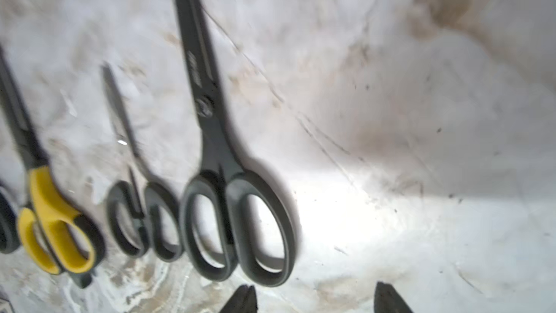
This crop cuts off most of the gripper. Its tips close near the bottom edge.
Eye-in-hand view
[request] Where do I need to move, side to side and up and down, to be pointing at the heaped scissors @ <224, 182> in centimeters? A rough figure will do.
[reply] 5 cm to the left, then 1 cm up
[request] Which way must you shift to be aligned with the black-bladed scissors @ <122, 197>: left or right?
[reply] left
